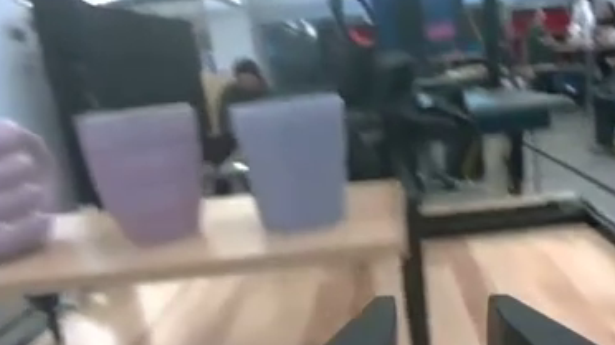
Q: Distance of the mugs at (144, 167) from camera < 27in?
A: yes
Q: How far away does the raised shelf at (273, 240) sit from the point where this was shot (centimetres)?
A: Somewhere near 42cm.
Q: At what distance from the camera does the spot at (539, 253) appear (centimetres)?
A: The camera is 68cm from the spot at (539, 253).
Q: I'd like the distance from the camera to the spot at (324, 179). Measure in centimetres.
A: Its depth is about 43cm.
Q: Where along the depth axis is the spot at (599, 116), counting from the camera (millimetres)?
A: I'd estimate 4564mm.
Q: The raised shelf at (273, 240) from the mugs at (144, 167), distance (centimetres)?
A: I get 11cm.
